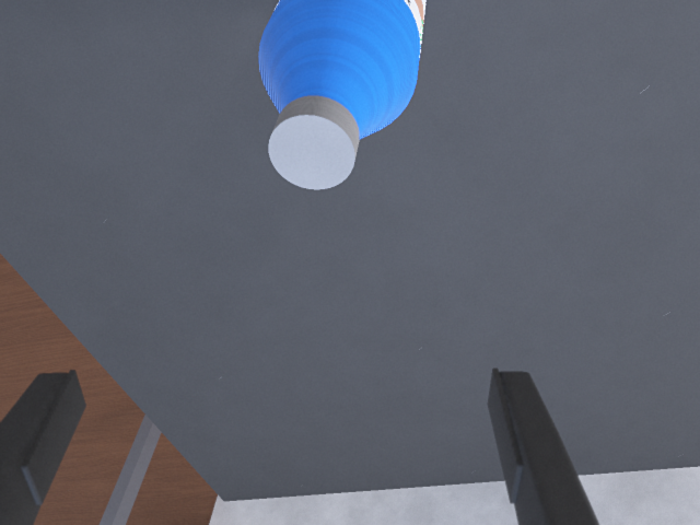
- What is the distance between the bottle at (336,80) and the spot at (189,214), measured point to point, in millimetres? Return JSON.
- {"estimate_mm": 319}
- Based on this photo, what's the distance between the spot at (126,503) and the spot at (278,351), in millimetres? Return JSON.
- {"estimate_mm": 1318}
- Tell me if the bottle at (336,80) is farther away than the spot at (126,503). Return JSON.
- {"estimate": false}
- Which one is more in the foreground, the spot at (278,351) or the spot at (284,21)? Return JSON.
- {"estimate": "spot at (284,21)"}
